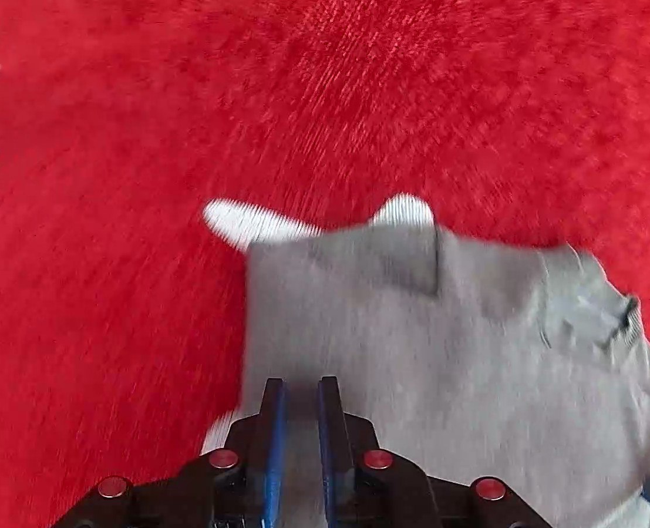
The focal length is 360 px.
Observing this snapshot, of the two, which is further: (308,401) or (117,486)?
(308,401)

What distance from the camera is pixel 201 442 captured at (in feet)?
0.47

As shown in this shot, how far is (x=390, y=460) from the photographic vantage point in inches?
3.22

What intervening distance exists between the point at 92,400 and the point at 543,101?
288mm

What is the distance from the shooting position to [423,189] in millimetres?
195

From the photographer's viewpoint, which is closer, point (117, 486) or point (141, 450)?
point (117, 486)

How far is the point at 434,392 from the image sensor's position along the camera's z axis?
0.17 metres

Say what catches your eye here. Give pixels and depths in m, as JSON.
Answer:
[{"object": "red cloth", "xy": [300, 41], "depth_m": 0.158}]

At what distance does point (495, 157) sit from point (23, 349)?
281 millimetres

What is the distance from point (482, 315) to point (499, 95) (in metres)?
0.12

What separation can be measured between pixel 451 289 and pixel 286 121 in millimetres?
127

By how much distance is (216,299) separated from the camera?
0.17 m

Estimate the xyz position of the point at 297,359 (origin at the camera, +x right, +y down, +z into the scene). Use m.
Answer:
(-0.012, 0.041, 0.153)

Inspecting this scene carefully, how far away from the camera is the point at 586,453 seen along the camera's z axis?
166 millimetres

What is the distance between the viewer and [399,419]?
0.505 ft

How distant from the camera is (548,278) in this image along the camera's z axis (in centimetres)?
20.9

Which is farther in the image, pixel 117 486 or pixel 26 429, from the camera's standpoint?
pixel 26 429

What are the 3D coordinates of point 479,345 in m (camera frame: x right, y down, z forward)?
(0.086, 0.043, 0.182)
